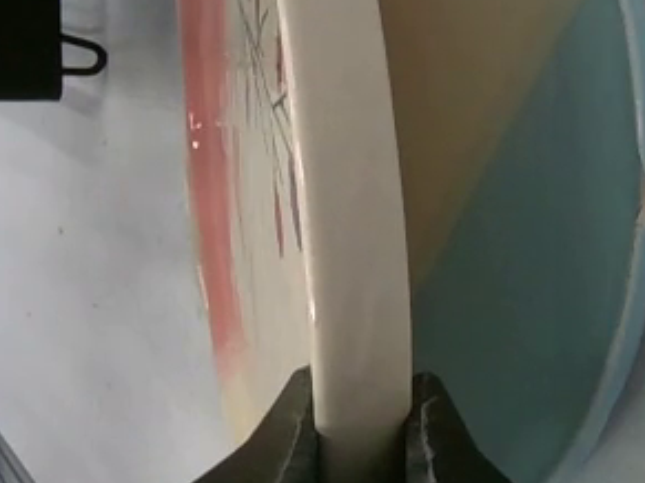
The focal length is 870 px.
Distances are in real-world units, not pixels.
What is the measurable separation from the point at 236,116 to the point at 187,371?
163 millimetres

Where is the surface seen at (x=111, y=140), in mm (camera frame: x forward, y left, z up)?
(439, 101, 48)

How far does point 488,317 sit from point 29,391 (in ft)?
1.76

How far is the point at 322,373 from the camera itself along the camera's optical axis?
0.11 meters

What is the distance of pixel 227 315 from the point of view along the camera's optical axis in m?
0.28

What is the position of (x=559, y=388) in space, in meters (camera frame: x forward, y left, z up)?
(0.175, -0.049, -0.031)

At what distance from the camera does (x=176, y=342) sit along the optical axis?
393mm

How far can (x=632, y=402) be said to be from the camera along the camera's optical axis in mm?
175

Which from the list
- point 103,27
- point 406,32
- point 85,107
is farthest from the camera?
point 85,107

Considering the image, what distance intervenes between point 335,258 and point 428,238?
3.59 inches

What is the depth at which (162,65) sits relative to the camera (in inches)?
14.74

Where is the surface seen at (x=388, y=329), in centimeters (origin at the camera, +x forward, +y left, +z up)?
(11.4, -0.9, -1.2)

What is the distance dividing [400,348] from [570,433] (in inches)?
3.06

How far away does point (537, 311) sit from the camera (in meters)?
0.18

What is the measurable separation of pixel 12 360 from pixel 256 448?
0.64 meters

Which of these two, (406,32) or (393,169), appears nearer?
(393,169)

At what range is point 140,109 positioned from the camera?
0.40 metres

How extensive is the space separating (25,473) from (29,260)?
0.19 m

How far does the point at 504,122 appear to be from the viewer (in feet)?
0.60

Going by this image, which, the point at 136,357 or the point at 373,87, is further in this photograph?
the point at 136,357

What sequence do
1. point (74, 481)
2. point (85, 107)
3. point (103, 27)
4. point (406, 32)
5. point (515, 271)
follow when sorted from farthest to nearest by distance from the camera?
point (74, 481) → point (85, 107) → point (103, 27) → point (406, 32) → point (515, 271)

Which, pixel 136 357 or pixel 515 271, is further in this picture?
pixel 136 357

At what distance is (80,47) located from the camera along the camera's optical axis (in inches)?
17.39
